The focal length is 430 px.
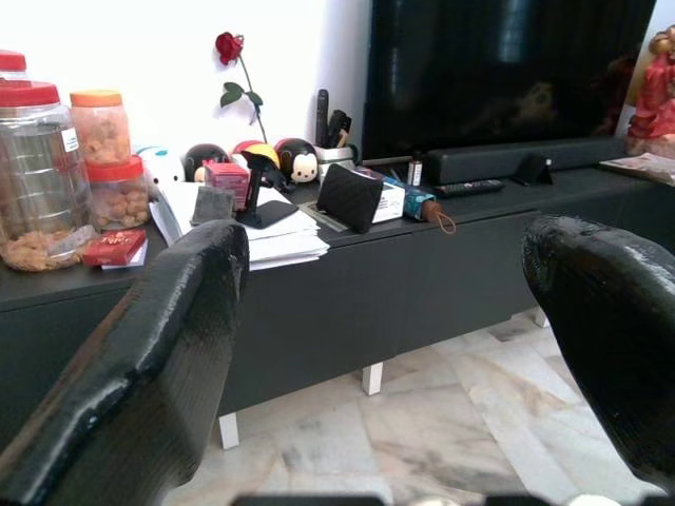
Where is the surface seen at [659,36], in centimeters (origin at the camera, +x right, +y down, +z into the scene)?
(100.6, -66.1, 133.4)

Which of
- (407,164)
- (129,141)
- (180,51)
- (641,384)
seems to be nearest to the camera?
(641,384)

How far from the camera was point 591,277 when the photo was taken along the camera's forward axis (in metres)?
0.074

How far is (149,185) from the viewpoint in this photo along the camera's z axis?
0.846 m

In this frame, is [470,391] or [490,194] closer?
[490,194]

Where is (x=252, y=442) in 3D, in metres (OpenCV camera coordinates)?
(-0.201, 0.463, 1.016)

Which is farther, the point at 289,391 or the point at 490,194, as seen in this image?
the point at 490,194

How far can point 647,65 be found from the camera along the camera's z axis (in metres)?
1.370

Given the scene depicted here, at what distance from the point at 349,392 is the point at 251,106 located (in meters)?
0.787

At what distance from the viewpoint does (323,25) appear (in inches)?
39.45

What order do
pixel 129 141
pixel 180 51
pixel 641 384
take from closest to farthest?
pixel 641 384
pixel 129 141
pixel 180 51

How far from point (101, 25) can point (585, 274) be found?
100.2 centimetres

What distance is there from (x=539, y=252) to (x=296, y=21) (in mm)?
1033

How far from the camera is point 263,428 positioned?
1.054 meters

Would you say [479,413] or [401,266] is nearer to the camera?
[401,266]

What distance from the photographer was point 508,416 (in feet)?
3.638

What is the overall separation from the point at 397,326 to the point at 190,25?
769 millimetres

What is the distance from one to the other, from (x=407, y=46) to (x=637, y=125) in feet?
3.202

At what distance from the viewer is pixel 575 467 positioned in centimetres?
98.4

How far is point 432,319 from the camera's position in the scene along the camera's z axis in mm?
966

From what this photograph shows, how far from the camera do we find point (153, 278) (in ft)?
0.218

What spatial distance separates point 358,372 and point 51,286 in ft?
2.755

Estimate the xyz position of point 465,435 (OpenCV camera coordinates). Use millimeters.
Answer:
(320, 467, 1058)
